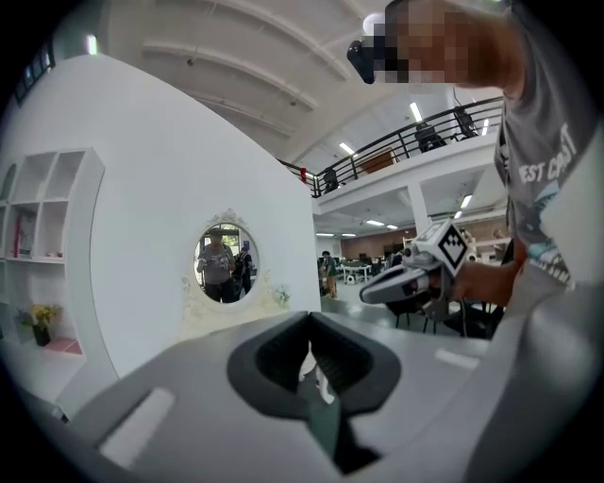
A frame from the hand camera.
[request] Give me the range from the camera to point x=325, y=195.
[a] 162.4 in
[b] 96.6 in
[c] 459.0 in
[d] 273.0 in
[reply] [a]
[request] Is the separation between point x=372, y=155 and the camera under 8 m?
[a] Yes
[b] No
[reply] [a]
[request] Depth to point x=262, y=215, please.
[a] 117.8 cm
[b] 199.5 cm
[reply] [a]
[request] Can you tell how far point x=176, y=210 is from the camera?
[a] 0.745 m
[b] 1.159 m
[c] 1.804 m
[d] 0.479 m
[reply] [a]
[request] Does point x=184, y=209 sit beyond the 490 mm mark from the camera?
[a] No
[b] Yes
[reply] [b]
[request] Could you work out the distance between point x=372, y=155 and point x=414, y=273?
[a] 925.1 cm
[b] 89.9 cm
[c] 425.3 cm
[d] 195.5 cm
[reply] [c]
